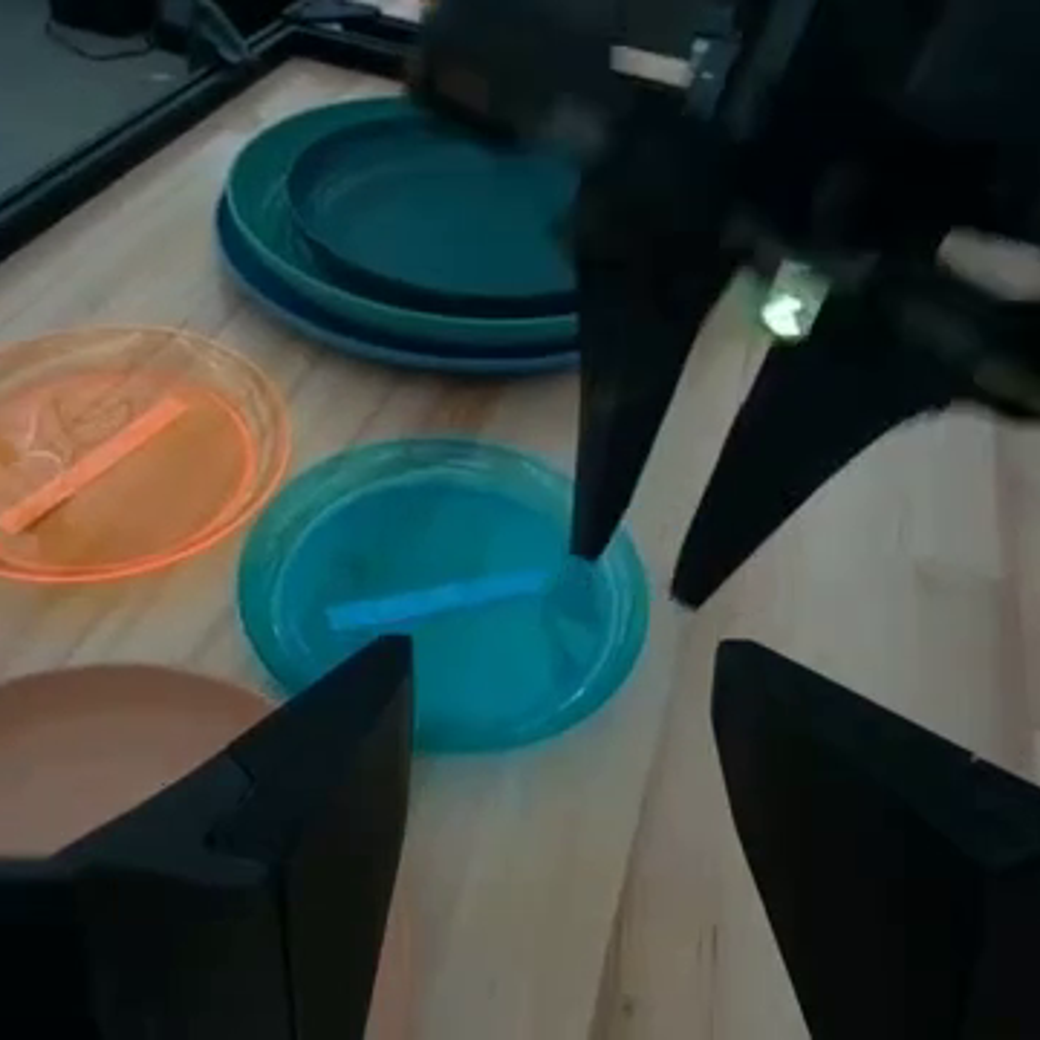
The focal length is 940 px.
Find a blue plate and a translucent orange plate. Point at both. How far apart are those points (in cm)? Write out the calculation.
Blue plate: at (408, 544), depth ≈ 38.9 cm
Translucent orange plate: at (93, 452), depth ≈ 40.4 cm
Difference across the image ≈ 14.4 cm
Depth difference = 40.4 − 38.9 = 1.5 cm
Straight-line distance = √(difference across the image² + depth difference²) = √(14.4² + 1.5²) = 14.5 cm
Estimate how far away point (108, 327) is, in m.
0.46
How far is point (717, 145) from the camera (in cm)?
18.6
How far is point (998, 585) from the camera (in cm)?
41.6
